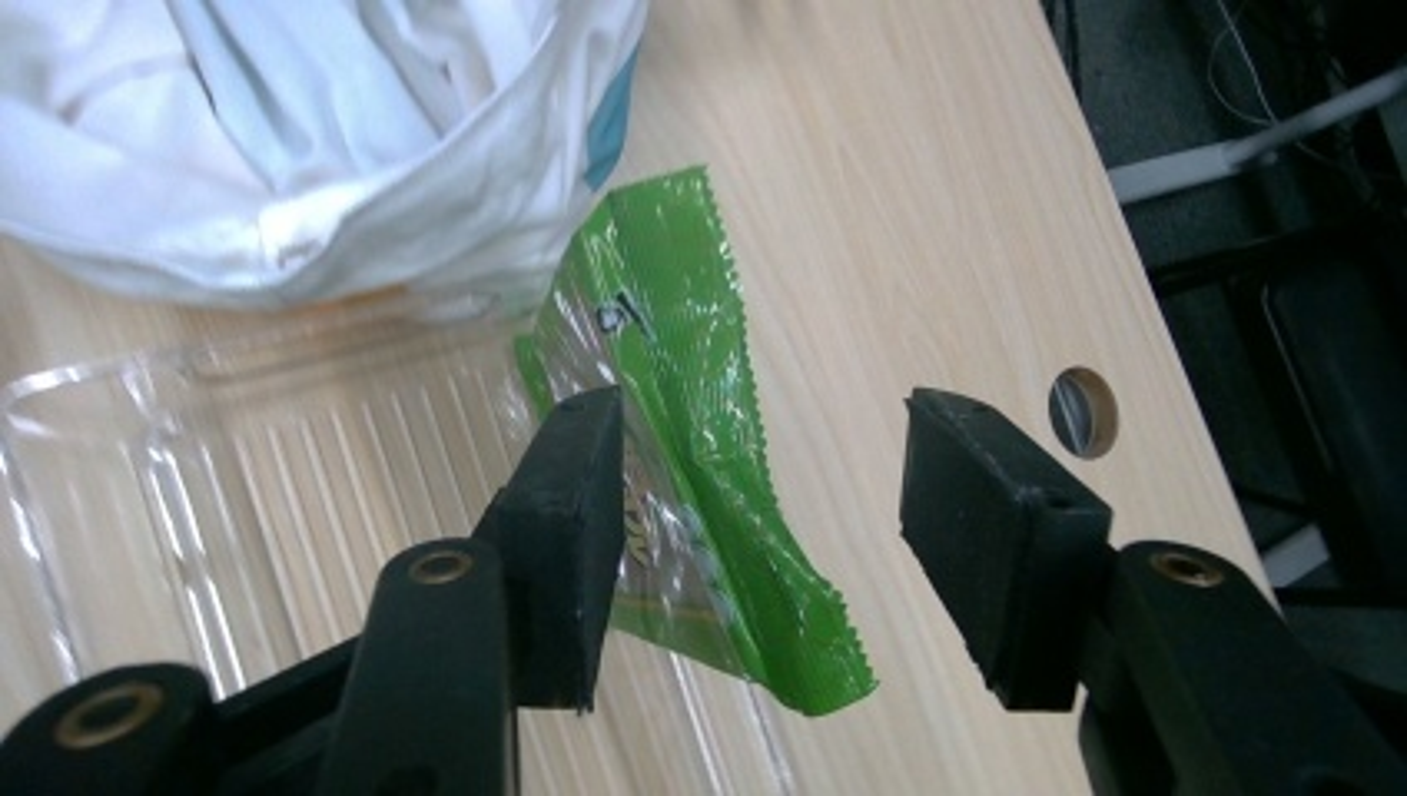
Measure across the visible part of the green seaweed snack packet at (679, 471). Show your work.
Real span ≈ 10.3 cm
Endpoints: (594, 215), (748, 677)
Span in pixels = √((748 - 594)² + (677 - 215)²) = 487 px
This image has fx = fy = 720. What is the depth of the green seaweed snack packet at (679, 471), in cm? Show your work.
Depth = focal length × real span / span in pixels = 720 × 10.3 / 487 = 15.2 cm
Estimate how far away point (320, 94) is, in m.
0.251
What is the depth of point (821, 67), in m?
0.351
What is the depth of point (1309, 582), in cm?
123.2
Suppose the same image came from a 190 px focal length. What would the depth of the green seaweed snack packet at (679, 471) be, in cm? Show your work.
Depth = focal length × real span / span in pixels = 190 × 10.3 / 487 = 4.0 cm
